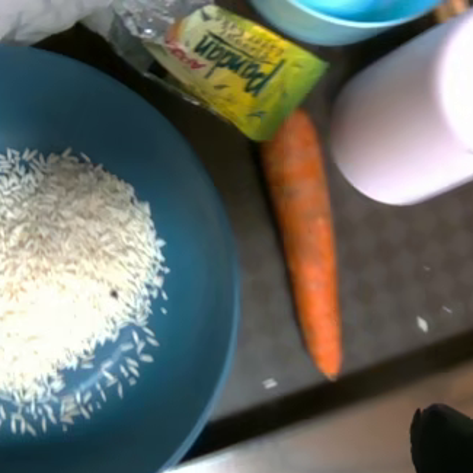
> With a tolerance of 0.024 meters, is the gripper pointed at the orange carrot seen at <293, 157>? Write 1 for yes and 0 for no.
0
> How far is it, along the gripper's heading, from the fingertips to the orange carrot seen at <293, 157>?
Roughly 149 millimeters ahead of the tips.
